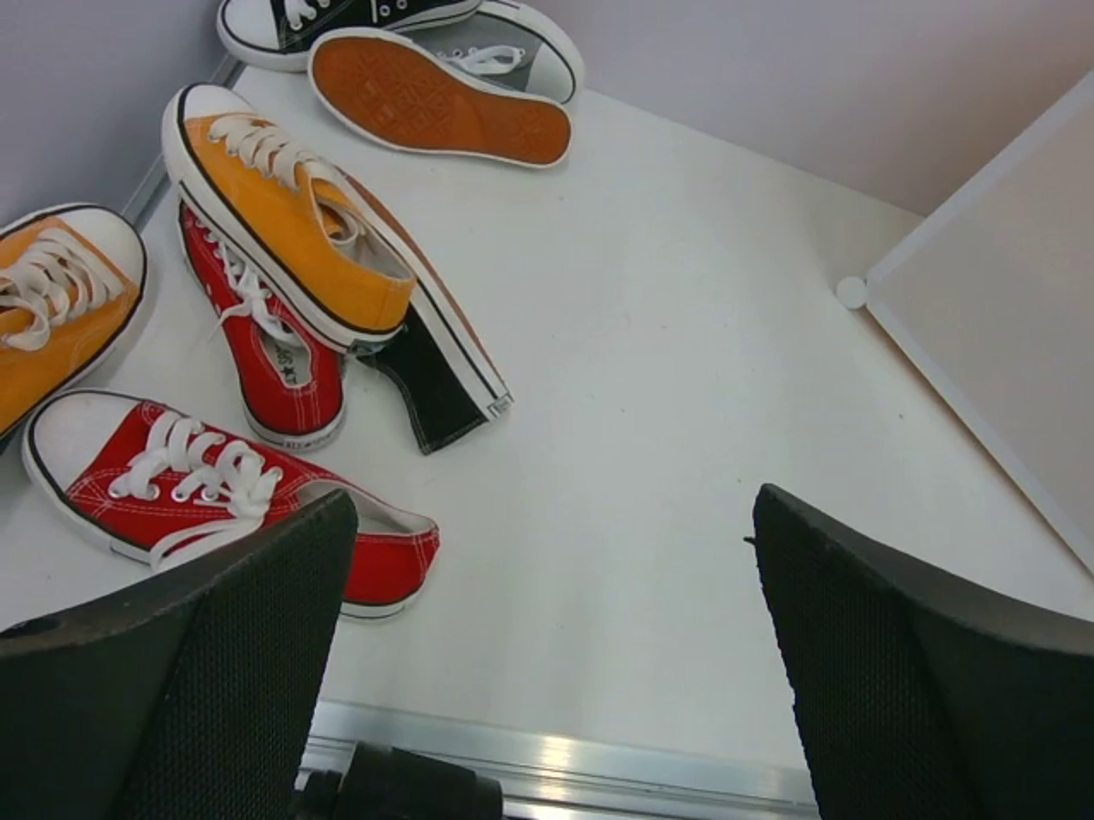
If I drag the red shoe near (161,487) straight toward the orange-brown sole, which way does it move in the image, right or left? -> right
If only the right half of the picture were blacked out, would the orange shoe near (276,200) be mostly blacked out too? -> no
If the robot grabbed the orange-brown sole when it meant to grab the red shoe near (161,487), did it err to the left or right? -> right
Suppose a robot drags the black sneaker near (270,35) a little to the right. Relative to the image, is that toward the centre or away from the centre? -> toward the centre
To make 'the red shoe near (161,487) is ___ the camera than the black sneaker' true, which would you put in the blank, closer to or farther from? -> closer to
